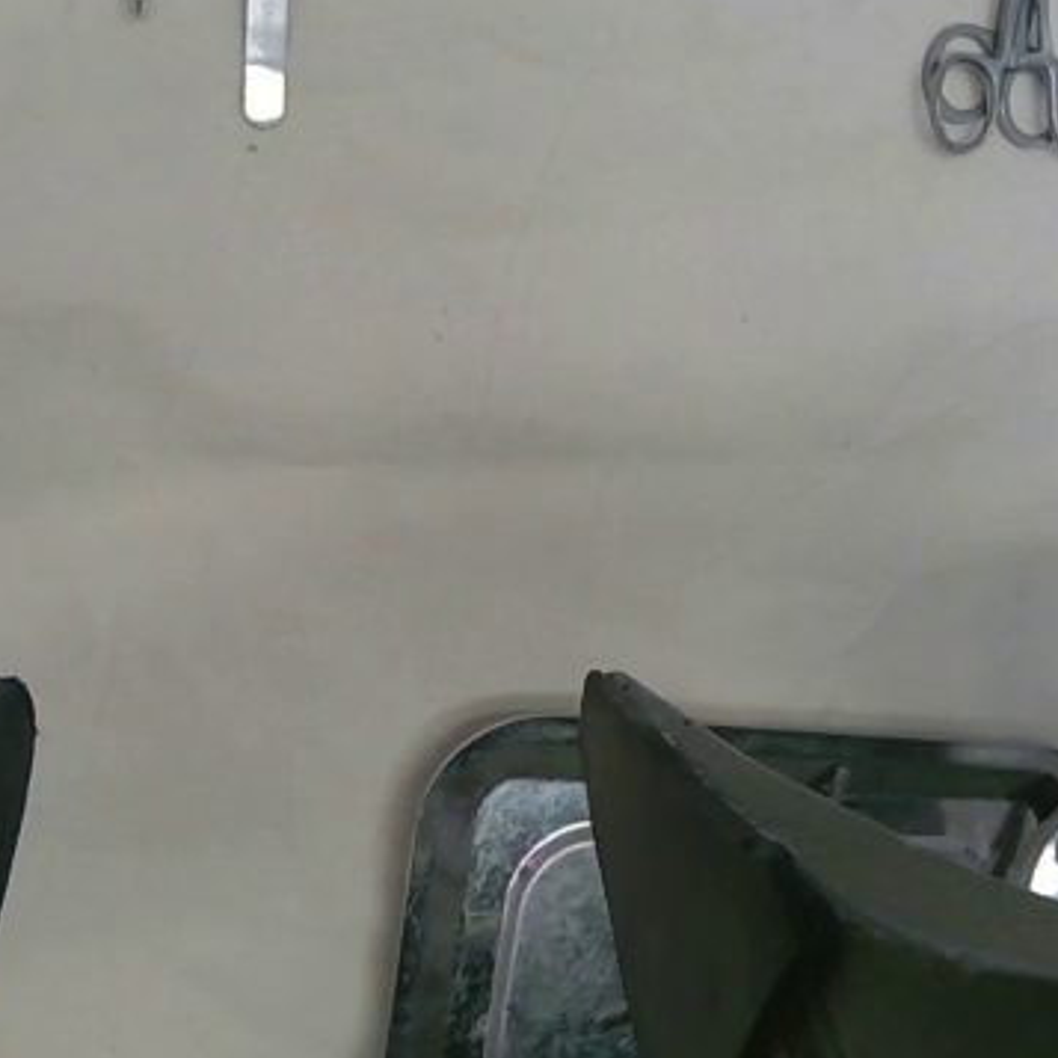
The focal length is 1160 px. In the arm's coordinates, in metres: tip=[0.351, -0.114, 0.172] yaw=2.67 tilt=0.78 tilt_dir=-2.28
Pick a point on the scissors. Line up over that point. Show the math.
Scissors: at (976, 57)
Where the gripper would land: (194, 540)
Offset right in the image ≈ 0.232 m
Offset up in the image ≈ 0.140 m
Image right, in the arm's axes = (cos(yaw), sin(yaw)) = (cos(2.67), sin(2.67)) = (-0.891, 0.454)
Image up, in the arm's axes = (-sin(yaw), cos(yaw)) = (-0.454, -0.891)
Move = offset right × image right + offset up × image up = 0.232 × (-0.891, 0.454) + 0.140 × (-0.454, -0.891) = (-0.270, -0.019) m
Target = tip + move = (0.351, -0.114) + (-0.270, -0.019) = (0.081, -0.133) m
Length of the move = √((-0.270)² + (-0.019)²) = 0.271 m
Lined up before the move (within 0.02 m)? 0.271 ≥ 0.02, so no
